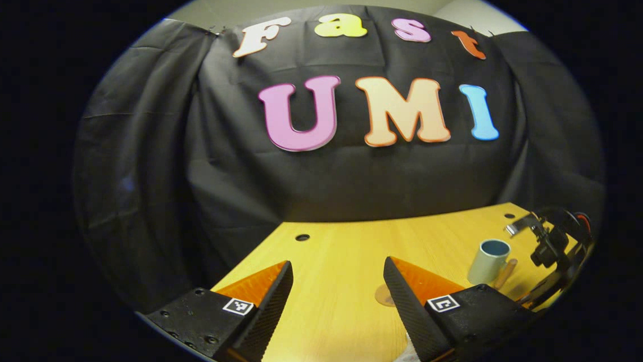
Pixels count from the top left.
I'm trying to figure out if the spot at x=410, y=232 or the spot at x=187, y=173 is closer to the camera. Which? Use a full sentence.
In the depth comparison of the spot at x=410, y=232 and the spot at x=187, y=173, the closer one is the spot at x=410, y=232.
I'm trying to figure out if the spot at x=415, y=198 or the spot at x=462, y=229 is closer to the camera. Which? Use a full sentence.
Between the spot at x=415, y=198 and the spot at x=462, y=229, the one that comes first in depth is the spot at x=462, y=229.
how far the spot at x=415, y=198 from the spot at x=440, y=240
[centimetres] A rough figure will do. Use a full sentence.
The spot at x=440, y=240 lies at a distance from the spot at x=415, y=198 of about 24 cm.
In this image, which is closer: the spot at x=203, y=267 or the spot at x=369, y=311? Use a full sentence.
In the depth comparison of the spot at x=203, y=267 and the spot at x=369, y=311, the closer one is the spot at x=369, y=311.
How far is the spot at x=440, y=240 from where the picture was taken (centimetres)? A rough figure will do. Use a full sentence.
The distance from the camera to the spot at x=440, y=240 is 44 cm.
